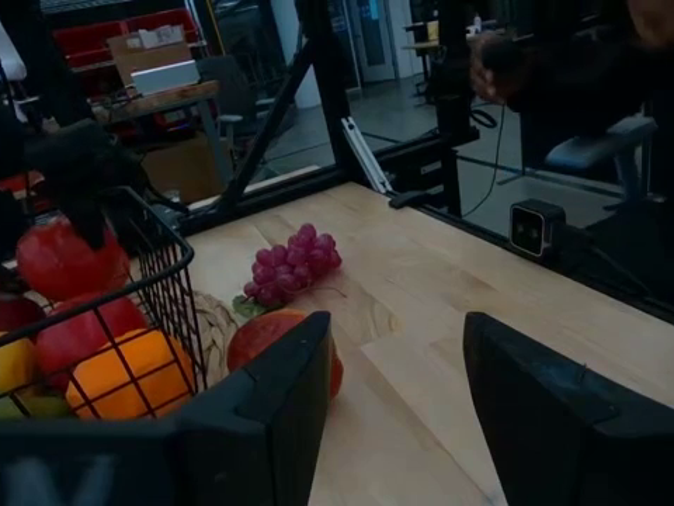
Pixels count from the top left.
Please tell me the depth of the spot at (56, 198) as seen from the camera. Approx. 37.3 centimetres
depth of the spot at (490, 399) Approx. 8.8 centimetres
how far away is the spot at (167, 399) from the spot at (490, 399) Approx. 28.1 centimetres
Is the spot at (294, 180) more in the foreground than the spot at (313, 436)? No
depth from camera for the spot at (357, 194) Approx. 75.4 centimetres
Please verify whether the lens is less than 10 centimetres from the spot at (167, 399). No
